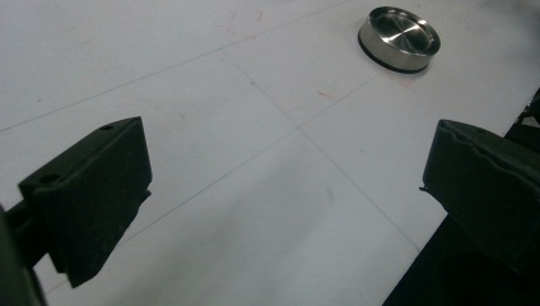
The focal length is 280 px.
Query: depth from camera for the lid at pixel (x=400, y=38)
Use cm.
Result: 25.1 cm.
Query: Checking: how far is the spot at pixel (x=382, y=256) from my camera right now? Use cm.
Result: 15.9 cm.
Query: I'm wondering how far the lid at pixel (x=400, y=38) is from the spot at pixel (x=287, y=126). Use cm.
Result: 14.9 cm.
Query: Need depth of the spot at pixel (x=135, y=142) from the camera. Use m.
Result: 0.074 m.
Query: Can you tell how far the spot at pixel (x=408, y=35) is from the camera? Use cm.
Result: 25.8 cm.
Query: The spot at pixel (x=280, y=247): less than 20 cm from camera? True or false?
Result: True.
